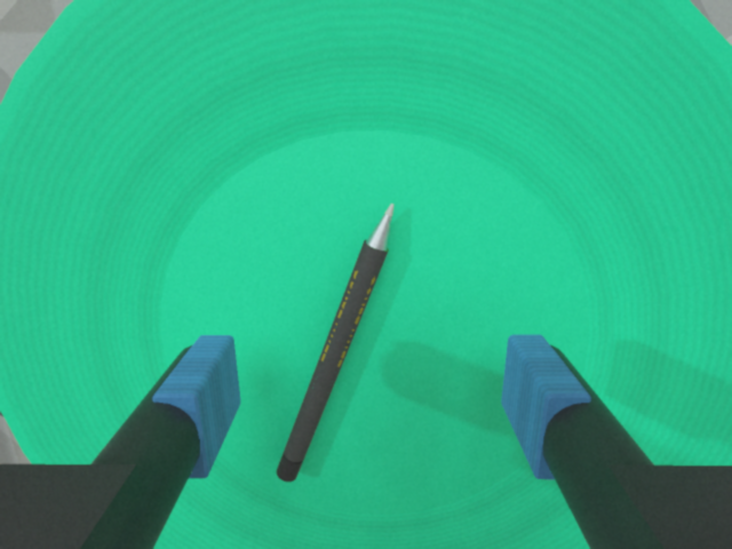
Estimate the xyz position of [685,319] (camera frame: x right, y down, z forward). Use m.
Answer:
(0.091, 0.013, 0.132)

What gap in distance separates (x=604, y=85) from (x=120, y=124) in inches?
4.80

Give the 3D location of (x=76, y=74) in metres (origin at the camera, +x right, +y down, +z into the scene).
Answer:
(-0.071, -0.049, 0.113)

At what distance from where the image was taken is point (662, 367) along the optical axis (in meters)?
0.14

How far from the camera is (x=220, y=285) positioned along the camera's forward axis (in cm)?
14.3

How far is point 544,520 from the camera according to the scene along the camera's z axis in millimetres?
161

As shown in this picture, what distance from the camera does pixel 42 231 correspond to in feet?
0.43

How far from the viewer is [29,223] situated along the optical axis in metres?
0.13

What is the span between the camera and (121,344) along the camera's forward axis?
148 mm

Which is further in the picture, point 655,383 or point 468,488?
point 468,488

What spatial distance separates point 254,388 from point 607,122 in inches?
5.14

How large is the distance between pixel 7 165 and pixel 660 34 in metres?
0.16

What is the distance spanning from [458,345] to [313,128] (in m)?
0.08

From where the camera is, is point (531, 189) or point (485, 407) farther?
point (485, 407)

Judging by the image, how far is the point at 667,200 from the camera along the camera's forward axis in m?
0.12

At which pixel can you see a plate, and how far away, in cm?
[277,201], 13.4 cm

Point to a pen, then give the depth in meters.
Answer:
(336, 347), 0.140 meters

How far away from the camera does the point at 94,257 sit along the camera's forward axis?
0.445 ft
